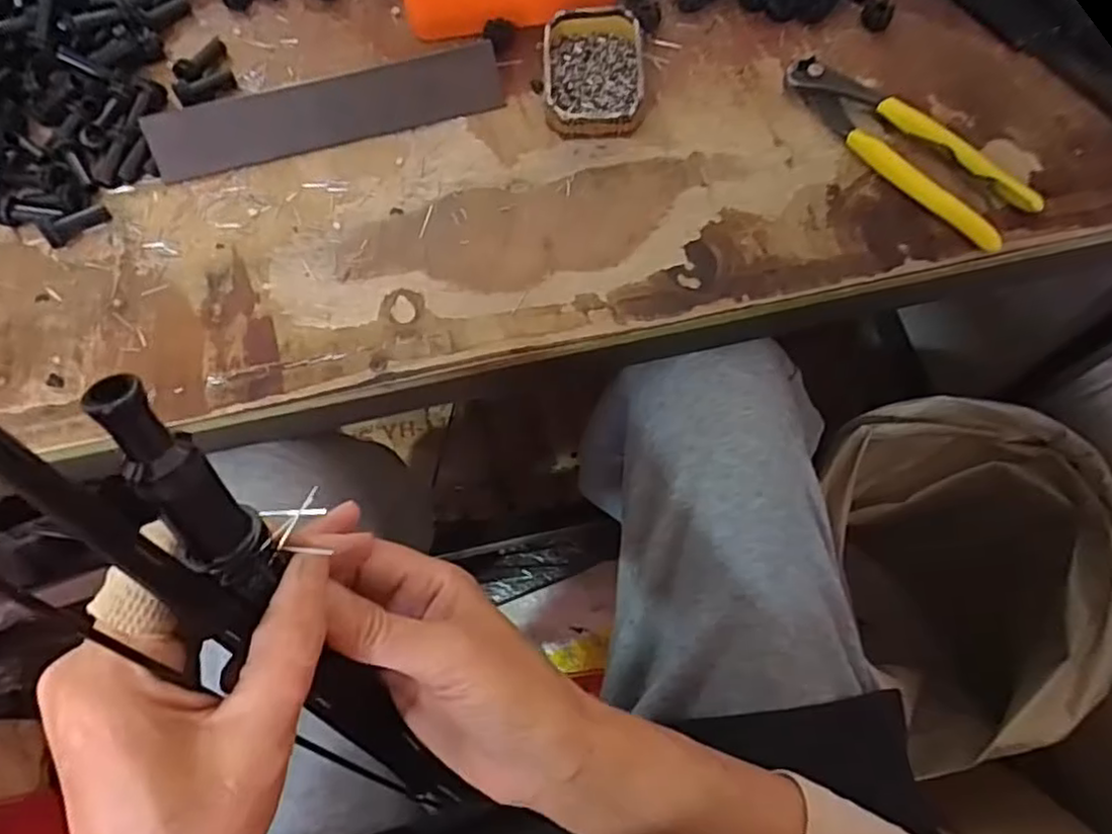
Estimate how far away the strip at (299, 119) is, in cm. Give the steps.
Edge pixels: (150, 152), (499, 71)
Real size across the line of sight ≈ 22.5 cm
Apparent size = √((499 - 150)² + (152 - 71)²) = 358 px
Focal length ≈ 700 px
Distance from the camera = focal length · real size / apparent size = 700 · 22.5 / 358 = 44.0 cm
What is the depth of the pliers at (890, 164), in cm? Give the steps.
Edge pixels: (809, 55), (1026, 213)
Real size across the line of sight ≈ 16.1 cm
Apparent size = √((1026 - 809)² + (213 - 55)²) = 268 px
Distance from the camera = focal length · real size / apparent size = 700 · 16.1 / 268 = 42.1 cm
